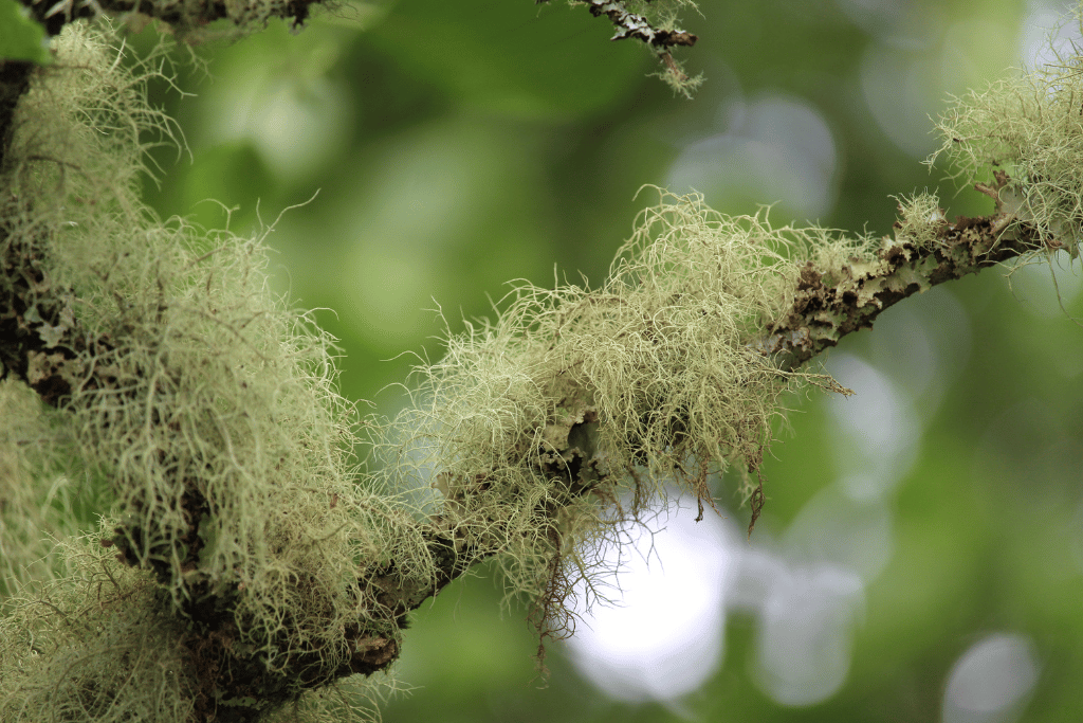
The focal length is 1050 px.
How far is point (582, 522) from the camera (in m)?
0.316
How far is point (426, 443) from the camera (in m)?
0.319
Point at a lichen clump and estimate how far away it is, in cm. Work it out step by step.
Location: (607, 394)
Endpoints: (445, 521), (825, 231)
Apparent span = sqrt((825 - 445)^2 + (521 - 231)^2) = 478 px
Actual span ≈ 14.0 cm
Distance from the camera = focal length * actual span / apparent span = 1050 * 14.0 / 478 = 30.8 cm
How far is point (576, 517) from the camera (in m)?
0.314
